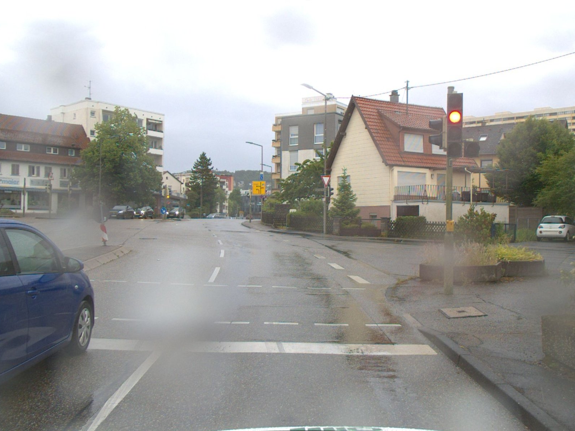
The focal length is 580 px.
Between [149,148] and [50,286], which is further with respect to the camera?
[149,148]

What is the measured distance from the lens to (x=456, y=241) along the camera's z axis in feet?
40.6

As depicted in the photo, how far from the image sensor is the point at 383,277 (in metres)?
13.4

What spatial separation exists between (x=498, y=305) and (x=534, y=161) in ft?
126

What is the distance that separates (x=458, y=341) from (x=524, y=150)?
4128cm

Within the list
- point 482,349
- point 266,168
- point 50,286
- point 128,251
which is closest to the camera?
point 50,286

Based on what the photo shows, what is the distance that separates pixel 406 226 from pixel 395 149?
7144mm

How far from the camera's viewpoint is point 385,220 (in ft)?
110

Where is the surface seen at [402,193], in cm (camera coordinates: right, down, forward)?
(749, -135, 3754)

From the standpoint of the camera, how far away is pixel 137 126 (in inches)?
3099

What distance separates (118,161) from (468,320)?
71.4 metres

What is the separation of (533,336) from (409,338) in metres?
1.45

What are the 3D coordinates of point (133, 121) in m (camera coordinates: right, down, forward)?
(-20.61, -11.97, 78.47)

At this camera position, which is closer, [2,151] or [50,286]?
[50,286]

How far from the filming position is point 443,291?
10.5 meters

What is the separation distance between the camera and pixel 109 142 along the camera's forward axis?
7424cm

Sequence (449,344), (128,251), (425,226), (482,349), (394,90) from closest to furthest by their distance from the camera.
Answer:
(482,349) → (449,344) → (128,251) → (425,226) → (394,90)

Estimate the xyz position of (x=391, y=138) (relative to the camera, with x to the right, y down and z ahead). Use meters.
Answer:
(7.01, -4.98, 38.88)

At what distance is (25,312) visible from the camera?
15.6 feet

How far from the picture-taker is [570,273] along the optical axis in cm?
577

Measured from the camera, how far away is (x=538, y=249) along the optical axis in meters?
12.7

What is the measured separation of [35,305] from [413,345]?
159 inches

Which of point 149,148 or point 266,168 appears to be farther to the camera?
point 149,148
